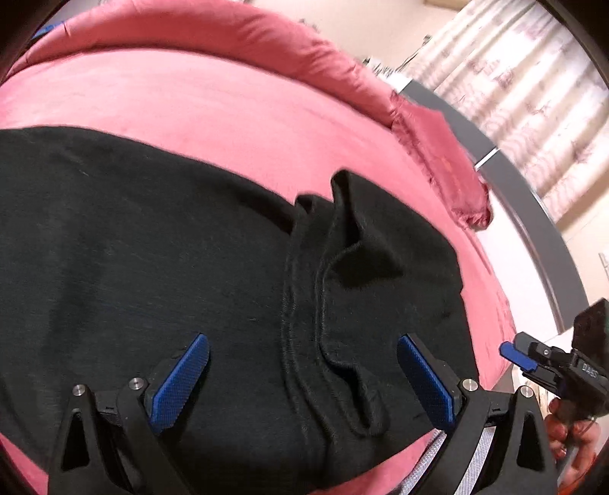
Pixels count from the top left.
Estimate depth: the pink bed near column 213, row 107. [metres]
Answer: About 0.298 metres
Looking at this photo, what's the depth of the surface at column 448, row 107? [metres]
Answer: About 1.067 metres
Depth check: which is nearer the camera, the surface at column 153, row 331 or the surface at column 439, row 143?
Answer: The surface at column 153, row 331
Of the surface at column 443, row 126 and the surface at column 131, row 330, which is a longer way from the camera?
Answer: The surface at column 443, row 126
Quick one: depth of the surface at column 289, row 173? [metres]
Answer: About 0.305 metres
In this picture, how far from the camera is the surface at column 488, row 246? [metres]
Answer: About 0.921 metres
